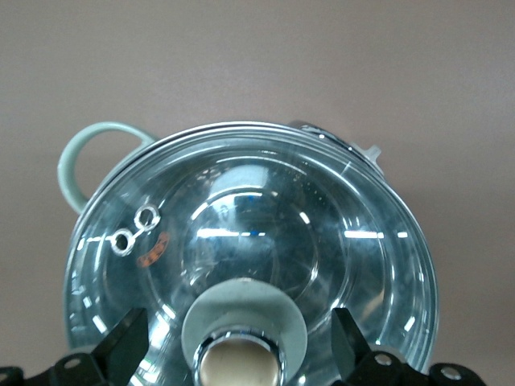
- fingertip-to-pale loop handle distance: 13.8 cm
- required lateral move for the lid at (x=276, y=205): right
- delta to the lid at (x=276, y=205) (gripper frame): right 2.5 cm / up 4.4 cm / forward 12.1 cm
